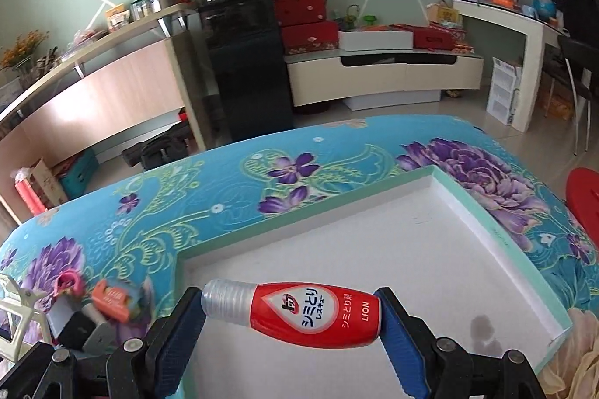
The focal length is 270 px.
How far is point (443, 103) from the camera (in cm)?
138.3
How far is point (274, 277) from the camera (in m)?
0.238
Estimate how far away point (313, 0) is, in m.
1.024
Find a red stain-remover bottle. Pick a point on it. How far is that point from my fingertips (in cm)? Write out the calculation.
Where the fingertips would meet: pixel (288, 295), depth ~ 12.9 cm
Red stain-remover bottle: pixel (318, 316), depth ~ 9.8 cm
Ahead = object depth - fingertip depth = 9.8 - 12.9 = -3.1 cm
Right of the fingertips ~ 1.1 cm
Down from the fingertips ~ 0.0 cm
Distance = sqrt(ahead**2 + right**2 + down**2) = sqrt((-3.1)**2 + 1.1**2 + 0.0**2) = 3.3 cm
